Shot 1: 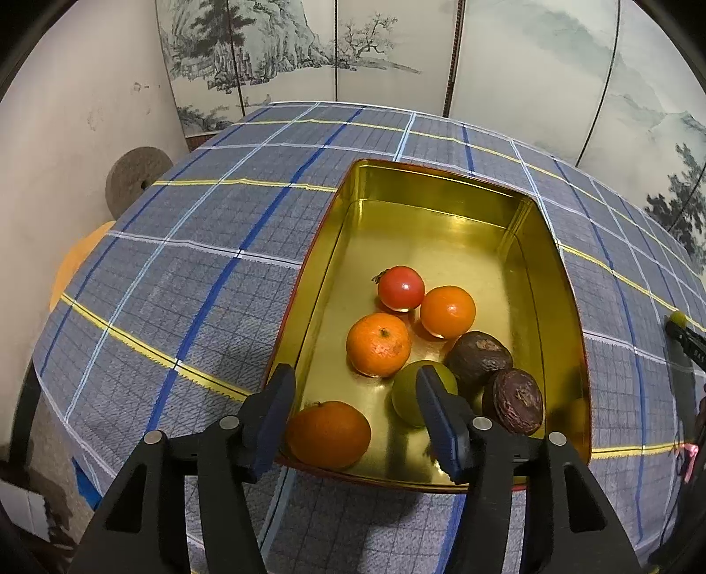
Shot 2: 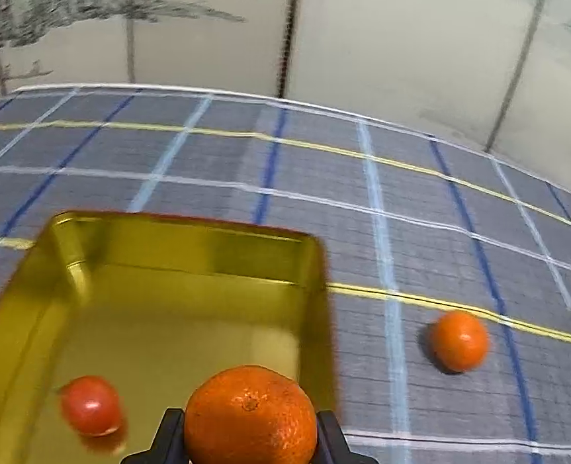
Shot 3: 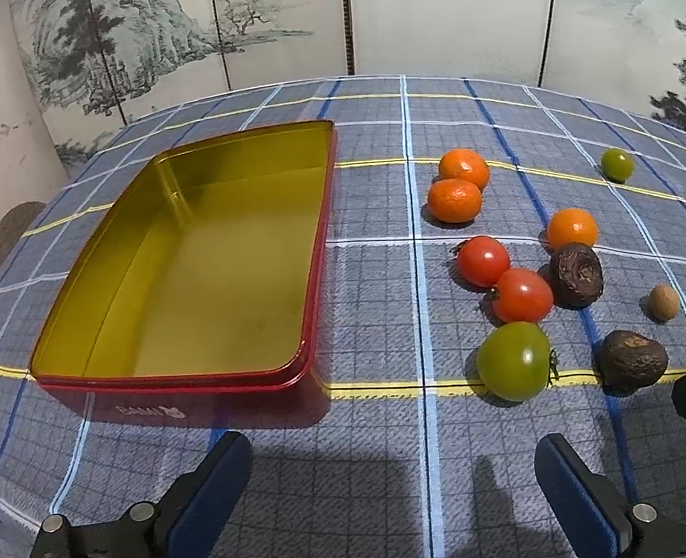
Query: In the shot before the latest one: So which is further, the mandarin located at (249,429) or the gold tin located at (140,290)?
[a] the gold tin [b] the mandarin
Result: [a] the gold tin
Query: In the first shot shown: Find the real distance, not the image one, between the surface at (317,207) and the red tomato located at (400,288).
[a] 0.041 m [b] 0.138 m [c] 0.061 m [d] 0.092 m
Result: [b] 0.138 m
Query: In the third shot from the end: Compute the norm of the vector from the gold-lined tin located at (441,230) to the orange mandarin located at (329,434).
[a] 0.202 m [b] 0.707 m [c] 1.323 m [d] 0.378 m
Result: [a] 0.202 m
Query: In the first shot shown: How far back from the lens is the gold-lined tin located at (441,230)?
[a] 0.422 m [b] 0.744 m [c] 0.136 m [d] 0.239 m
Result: [d] 0.239 m
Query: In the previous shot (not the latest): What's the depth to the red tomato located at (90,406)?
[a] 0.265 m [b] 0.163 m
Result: [b] 0.163 m
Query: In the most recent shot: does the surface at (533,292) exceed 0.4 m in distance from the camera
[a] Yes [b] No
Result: [b] No
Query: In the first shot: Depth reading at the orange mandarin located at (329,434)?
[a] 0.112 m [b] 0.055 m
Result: [a] 0.112 m
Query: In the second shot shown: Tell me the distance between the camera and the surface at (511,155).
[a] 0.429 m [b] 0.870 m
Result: [b] 0.870 m
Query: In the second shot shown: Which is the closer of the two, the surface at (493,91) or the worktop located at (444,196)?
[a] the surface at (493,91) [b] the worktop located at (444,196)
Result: [b] the worktop located at (444,196)
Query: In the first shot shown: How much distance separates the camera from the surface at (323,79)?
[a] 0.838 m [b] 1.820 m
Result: [a] 0.838 m
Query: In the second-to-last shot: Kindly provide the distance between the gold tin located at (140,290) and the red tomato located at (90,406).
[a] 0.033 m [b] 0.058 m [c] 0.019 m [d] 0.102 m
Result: [d] 0.102 m
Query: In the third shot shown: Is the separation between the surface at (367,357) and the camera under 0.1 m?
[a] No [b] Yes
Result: [a] No
